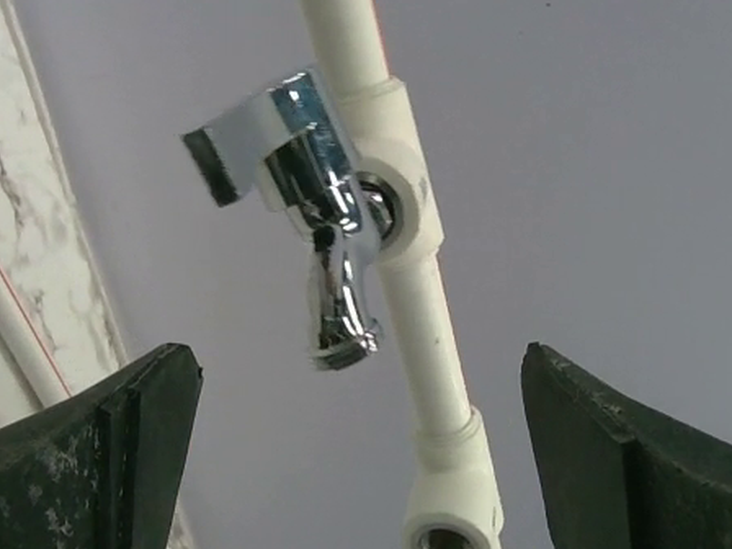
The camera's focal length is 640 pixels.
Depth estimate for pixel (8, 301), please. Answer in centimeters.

I'd estimate 54.3cm.

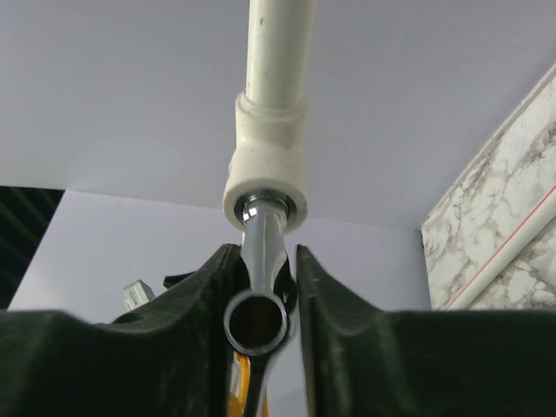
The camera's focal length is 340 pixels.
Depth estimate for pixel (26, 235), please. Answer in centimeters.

I'd estimate 258.2cm.

